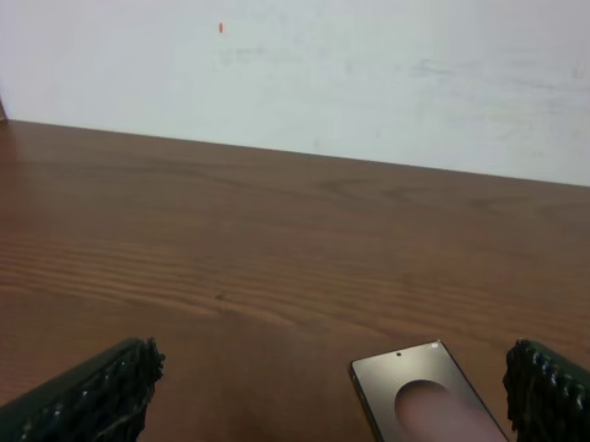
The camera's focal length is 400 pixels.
Query: left shift needed to align gripper with the phone?
Result: No
Query: How much approach distance remains between the fingertips and the phone in millimetres? Number only.
Result: 107
Query: How much should the hand move up or down, in its own frame, to line up with the phone in millimetres? Number only. Count up as positive.
Result: -148
